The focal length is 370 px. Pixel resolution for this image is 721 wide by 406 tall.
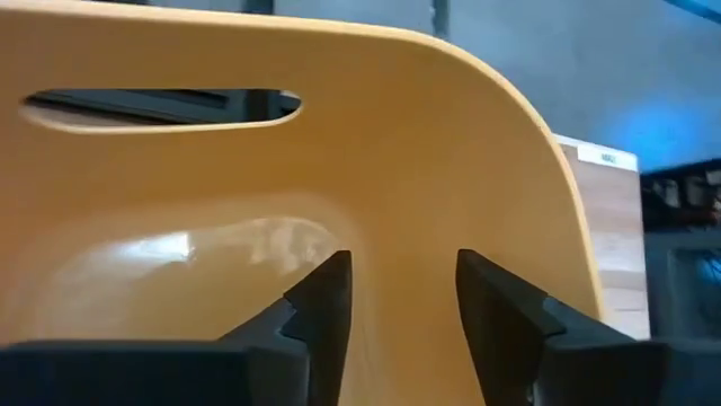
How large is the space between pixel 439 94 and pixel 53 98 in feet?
0.480

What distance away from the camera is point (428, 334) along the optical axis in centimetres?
14.6

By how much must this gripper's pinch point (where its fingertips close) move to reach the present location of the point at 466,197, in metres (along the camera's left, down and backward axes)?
(-0.021, -0.021, -0.006)

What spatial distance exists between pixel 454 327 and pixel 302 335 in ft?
0.287

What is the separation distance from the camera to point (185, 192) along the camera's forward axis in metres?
0.140

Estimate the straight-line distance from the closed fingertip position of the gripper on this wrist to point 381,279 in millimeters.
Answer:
62

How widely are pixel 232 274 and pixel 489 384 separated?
11.9cm

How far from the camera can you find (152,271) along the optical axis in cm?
15.1

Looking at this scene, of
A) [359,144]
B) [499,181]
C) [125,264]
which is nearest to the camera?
[499,181]

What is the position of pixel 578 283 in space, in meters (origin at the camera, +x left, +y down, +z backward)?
(-0.052, 0.019, -0.089)

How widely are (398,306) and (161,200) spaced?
0.349ft

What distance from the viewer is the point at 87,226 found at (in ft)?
0.451

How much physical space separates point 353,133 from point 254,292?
0.091m

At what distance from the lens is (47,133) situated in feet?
0.291

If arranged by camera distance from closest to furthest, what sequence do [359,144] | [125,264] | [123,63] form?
[123,63], [359,144], [125,264]

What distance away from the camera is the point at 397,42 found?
0.263 feet

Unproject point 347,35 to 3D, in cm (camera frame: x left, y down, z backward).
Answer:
(0.4, -3.5, -7.5)

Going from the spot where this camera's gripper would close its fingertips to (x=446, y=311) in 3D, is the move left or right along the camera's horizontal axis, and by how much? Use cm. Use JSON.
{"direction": "right", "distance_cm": 2.0}

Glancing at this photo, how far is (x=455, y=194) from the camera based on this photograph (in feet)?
0.385

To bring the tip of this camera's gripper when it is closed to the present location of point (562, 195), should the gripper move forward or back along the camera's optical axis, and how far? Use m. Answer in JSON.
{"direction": "back", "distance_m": 0.019}

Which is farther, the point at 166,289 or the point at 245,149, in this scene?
the point at 166,289

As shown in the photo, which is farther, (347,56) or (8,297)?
(8,297)

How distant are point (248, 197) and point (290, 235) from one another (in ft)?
0.088

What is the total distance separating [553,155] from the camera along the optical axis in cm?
8.8

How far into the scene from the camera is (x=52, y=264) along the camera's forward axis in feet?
0.451

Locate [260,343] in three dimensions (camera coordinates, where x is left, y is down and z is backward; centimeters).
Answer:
(1.7, 2.2, -5.7)
